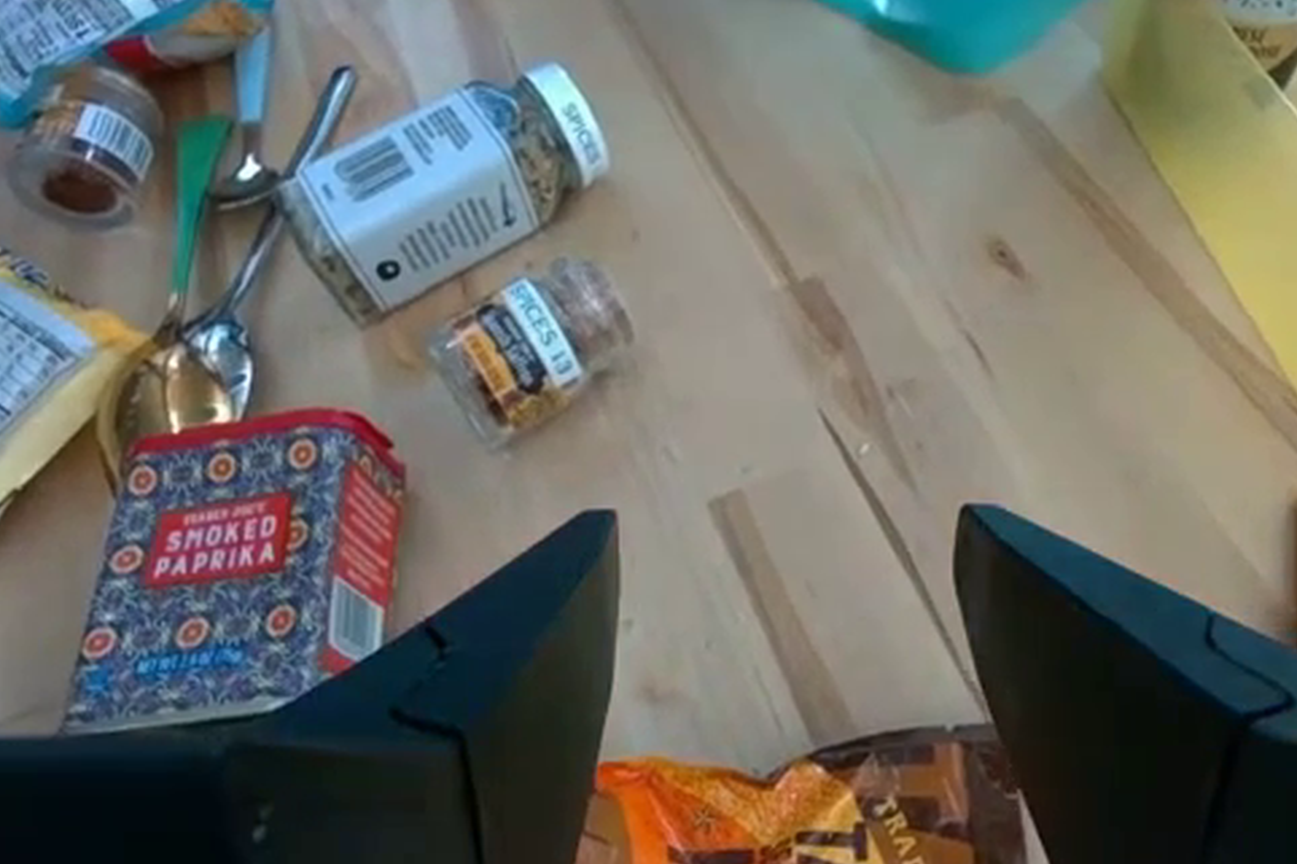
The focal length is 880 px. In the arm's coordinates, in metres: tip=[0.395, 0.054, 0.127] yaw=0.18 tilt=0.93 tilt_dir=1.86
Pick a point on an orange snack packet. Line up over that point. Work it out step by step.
Orange snack packet: at (795, 830)
Where the gripper would land: (839, 757)
Error right in the image ≈ -0.011 m
Error up in the image ≈ -0.017 m
Image right, in the arm's axes = (cos(yaw), sin(yaw)) = (cos(0.18), sin(0.18)) = (0.984, 0.179)
Image up, in the arm's axes = (-sin(yaw), cos(yaw)) = (-0.179, 0.984)
Move = error right × image right + error up × image up = -0.011 × (0.984, 0.179) + (-0.017) × (-0.179, 0.984) = (-0.008, -0.019) m
New position = tip + move = (0.395, 0.054) + (-0.008, -0.019) = (0.387, 0.035) m
Length of the move = √((-0.008)² + (-0.019)²) = 0.021 m
Lined up before the move (within 0.02 m)? 0.021 ≥ 0.02, so no
